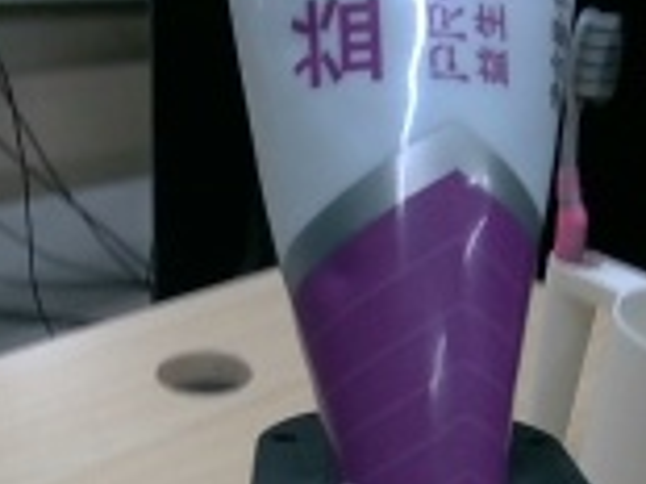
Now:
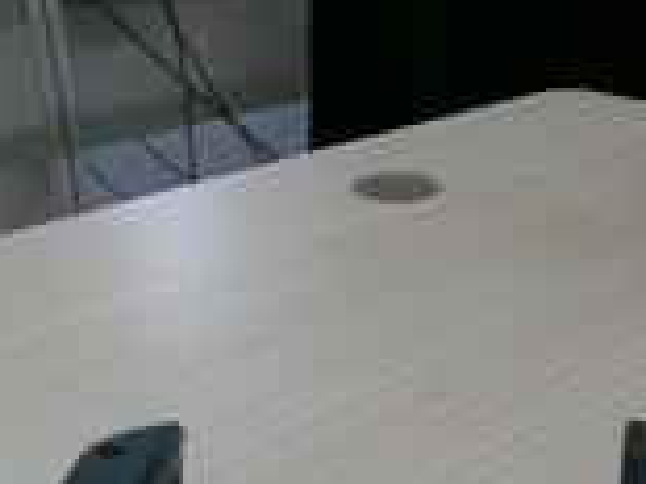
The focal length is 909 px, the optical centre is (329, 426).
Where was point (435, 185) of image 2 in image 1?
[245, 371]
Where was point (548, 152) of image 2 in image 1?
hidden
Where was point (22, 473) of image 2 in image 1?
out of view
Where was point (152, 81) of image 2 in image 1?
out of view
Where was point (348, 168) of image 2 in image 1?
[155, 345]
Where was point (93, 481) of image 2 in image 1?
on the gripper
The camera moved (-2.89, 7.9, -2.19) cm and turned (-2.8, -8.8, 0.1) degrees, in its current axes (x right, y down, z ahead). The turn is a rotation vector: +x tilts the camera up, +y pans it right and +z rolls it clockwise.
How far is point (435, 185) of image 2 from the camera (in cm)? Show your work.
Same point in image 1: (245, 371)
Lens distortion: small
Without the rotation = (245, 371) rotated by (2.8, 8.8, -0.1) degrees = (385, 326)
Shift in y = 326 - 185 = 141 px
Pixels from centre = 326 - 426 = -100 px
Depth = (focal length * move down - pixels from centre * move ahead) / shift = (909 * 7.9 - (-100) * (-2.19)) / 141 = (7181.1 - 219) / 141 = 6962.1 / 141 = 49.4 cm
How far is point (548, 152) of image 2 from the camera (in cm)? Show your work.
Same point in image 1: hidden, so can't triangulate
Depth ≈ 53.3 cm
